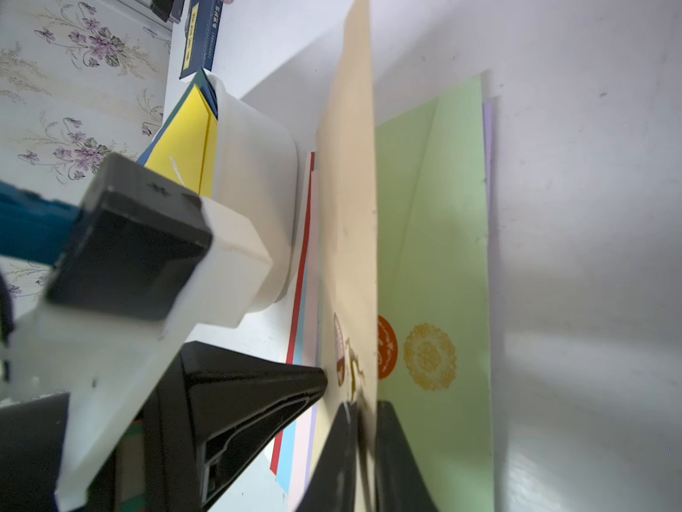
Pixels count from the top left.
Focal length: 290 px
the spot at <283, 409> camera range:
0.166 m.
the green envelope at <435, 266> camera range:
0.133 m.
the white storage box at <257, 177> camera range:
0.192 m.
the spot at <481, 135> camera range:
0.121 m.
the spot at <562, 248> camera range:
0.097 m.
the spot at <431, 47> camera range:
0.144 m.
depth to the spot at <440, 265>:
0.131 m.
